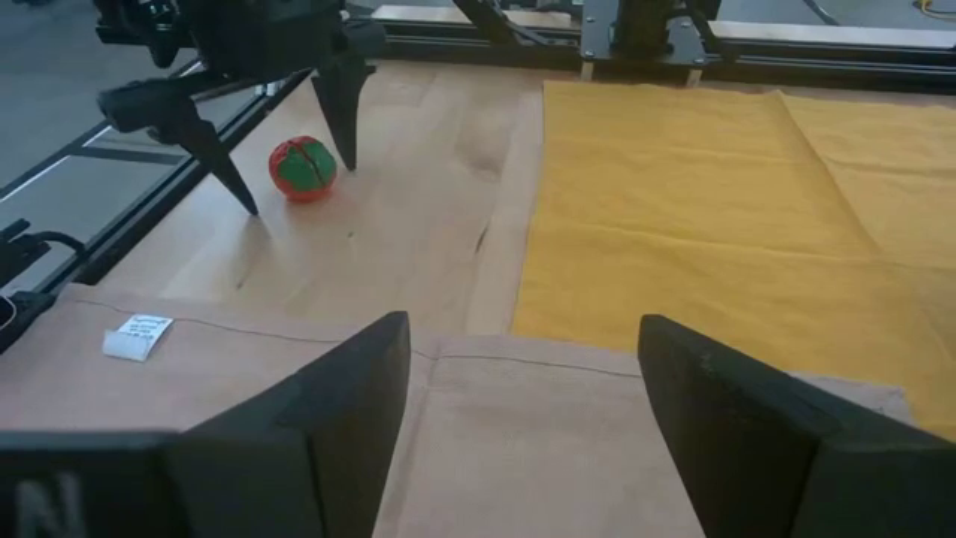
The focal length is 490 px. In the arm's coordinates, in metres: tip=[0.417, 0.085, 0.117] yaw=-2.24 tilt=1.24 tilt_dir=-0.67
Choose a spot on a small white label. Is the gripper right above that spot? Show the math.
Small white label: pixel (135, 335)
Going straight down, the gripper lands: below the picture
Offset right in the picture ≈ -0.198 m
Offset up in the picture ≈ 0.106 m
Picture right, in the arm's axes = (cos(yaw), sin(yaw)) = (cos(-2.24), sin(-2.24)) = (-0.620, -0.784)
Picture up, in the arm's axes = (-sin(yaw), cos(yaw)) = (0.784, -0.620)
Move = offset right × picture right + offset up × picture up = -0.198 × (-0.620, -0.784) + 0.106 × (0.784, -0.620) = (0.206, 0.090) m
New position = tip + move = (0.417, 0.085) + (0.206, 0.090) = (0.623, 0.175) m
Length of the move = √(0.206² + 0.090²) = 0.225 m
Lined up (within 0.02 m)? 0.225 ≥ 0.02, so no
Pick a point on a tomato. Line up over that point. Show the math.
Tomato: pixel (303, 169)
Going straight down, the gripper lands: below the picture
Offset right in the picture ≈ -0.128 m
Offset up in the picture ≈ 0.224 m
Picture right, in the arm's axes = (cos(yaw), sin(yaw)) = (cos(-2.24), sin(-2.24)) = (-0.620, -0.784)
Picture up, in the arm's axes = (-sin(yaw), cos(yaw)) = (0.784, -0.620)
Move = offset right × picture right + offset up × picture up = -0.128 × (-0.620, -0.784) + 0.224 × (0.784, -0.620) = (0.255, -0.039) m
New position = tip + move = (0.417, 0.085) + (0.255, -0.039) = (0.672, 0.046) m
Length of the move = √(0.255² + (-0.039)²) = 0.258 m
Lined up to begin with (within 0.02 m)? 0.258 ≥ 0.02, so no
